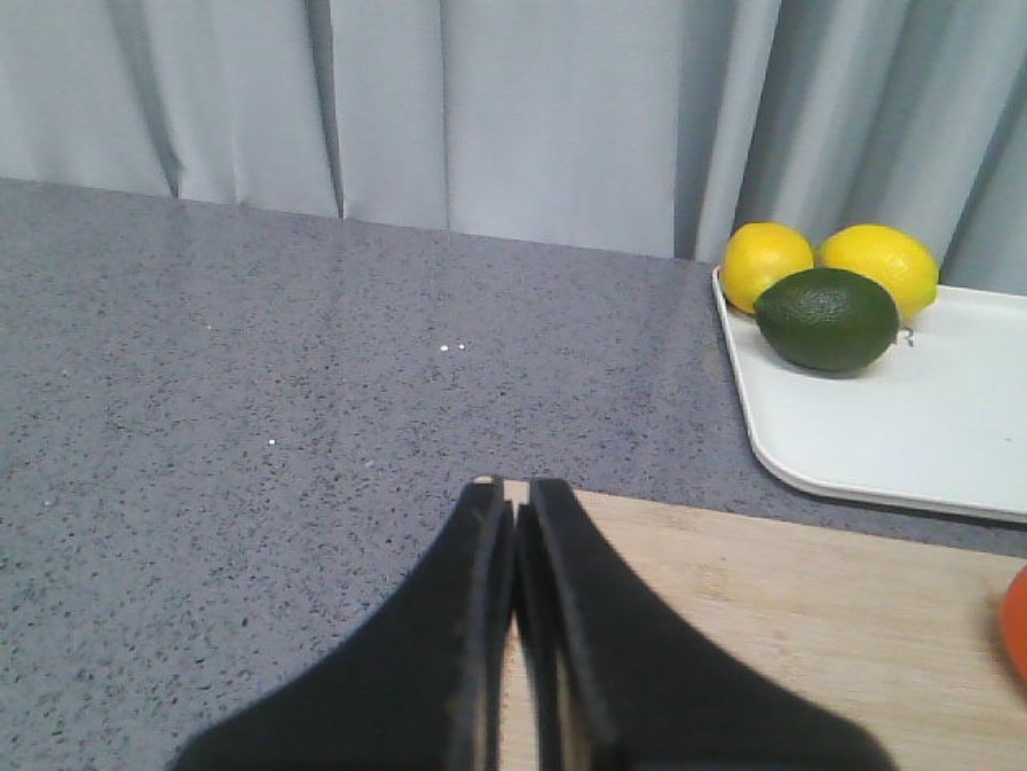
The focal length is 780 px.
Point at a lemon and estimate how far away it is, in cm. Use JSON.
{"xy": [878, 252], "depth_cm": 55.2}
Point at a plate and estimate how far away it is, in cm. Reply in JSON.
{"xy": [921, 429], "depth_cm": 47.2}
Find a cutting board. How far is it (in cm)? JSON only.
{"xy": [875, 627], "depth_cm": 32.7}
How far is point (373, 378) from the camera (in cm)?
46.9
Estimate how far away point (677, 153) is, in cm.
62.4
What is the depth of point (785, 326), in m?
0.494
